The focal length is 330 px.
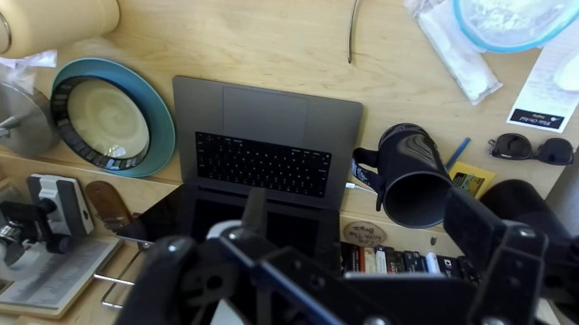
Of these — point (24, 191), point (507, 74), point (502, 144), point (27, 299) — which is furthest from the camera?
point (24, 191)

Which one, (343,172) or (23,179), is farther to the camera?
(23,179)

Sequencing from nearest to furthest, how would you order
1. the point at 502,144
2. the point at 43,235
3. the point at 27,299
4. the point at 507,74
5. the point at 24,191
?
the point at 507,74, the point at 502,144, the point at 27,299, the point at 43,235, the point at 24,191

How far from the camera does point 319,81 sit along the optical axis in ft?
1.930

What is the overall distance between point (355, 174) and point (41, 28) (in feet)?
1.715

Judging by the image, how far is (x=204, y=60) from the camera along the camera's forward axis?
1.980 feet

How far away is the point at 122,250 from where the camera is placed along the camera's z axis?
0.856 m

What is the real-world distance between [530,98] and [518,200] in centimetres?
17.4

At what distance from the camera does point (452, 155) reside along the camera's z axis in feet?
2.038

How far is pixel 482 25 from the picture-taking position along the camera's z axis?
1.448 feet

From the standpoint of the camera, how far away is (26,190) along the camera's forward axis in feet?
2.743

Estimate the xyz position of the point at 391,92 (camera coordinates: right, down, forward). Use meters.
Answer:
(0.174, -0.124, 0.578)

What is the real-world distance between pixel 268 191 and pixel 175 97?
267 mm

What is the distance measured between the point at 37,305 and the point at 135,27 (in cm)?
62.5

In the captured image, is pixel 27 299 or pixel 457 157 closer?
pixel 457 157

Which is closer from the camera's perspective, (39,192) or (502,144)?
(502,144)

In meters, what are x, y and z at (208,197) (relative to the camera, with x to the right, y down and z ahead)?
(-0.184, 0.076, 0.732)

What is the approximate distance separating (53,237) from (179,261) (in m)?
0.908

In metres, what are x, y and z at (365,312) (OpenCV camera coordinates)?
(0.016, 0.033, 0.073)

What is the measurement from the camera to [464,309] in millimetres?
83

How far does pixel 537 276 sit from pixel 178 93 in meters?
0.638

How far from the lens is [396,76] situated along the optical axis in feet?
1.846

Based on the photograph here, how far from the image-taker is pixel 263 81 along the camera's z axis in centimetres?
60.5
